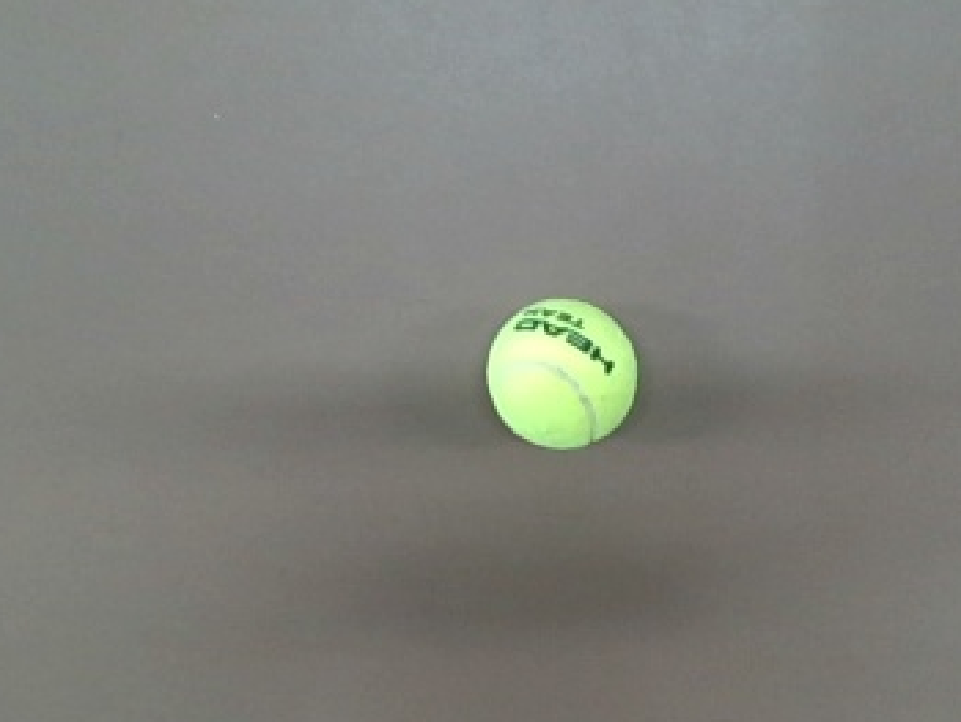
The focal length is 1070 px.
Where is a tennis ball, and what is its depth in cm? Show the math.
Position in the image: (558, 358)
Endpoints: (487, 374), (635, 374)
Apparent size = 635 - 487 = 148 px
Actual size: about 6.4 cm
Depth = focal length * actual size / apparent size = 1070 * 6.4 / 148 = 46.3 cm
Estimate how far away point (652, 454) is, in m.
0.511
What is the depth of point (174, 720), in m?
0.558
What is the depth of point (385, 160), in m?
0.481
